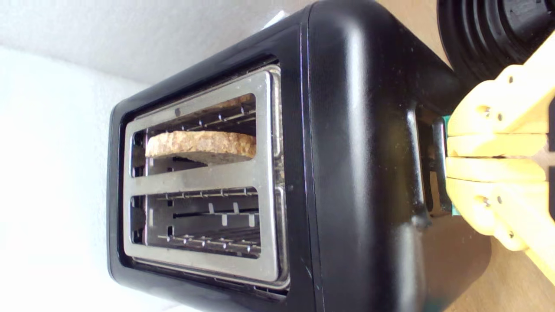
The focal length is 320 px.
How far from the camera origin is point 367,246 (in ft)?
0.572

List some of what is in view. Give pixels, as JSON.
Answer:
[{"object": "bread", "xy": [201, 144]}, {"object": "toaster", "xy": [359, 143]}]

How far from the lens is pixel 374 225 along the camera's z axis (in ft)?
0.572

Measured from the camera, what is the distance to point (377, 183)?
0.175 metres

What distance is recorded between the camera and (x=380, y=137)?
0.177m

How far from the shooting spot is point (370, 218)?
175mm

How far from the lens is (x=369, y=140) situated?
0.176 meters

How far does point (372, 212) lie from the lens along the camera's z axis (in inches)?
6.88

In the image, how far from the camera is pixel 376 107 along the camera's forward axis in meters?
0.178
